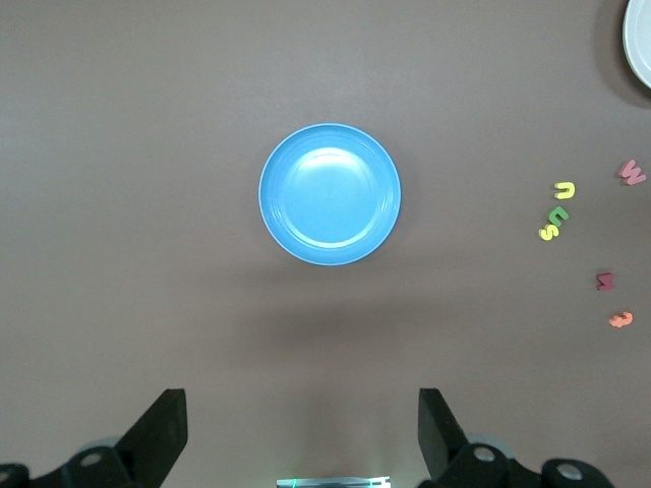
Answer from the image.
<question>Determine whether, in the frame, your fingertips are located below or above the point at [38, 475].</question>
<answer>The fingertips appear above the point at [38, 475] in the frame.</answer>
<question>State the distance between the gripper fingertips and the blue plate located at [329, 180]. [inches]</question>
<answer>Around 16.9 inches to the blue plate located at [329, 180].</answer>
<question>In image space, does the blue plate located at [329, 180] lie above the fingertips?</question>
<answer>Yes.</answer>
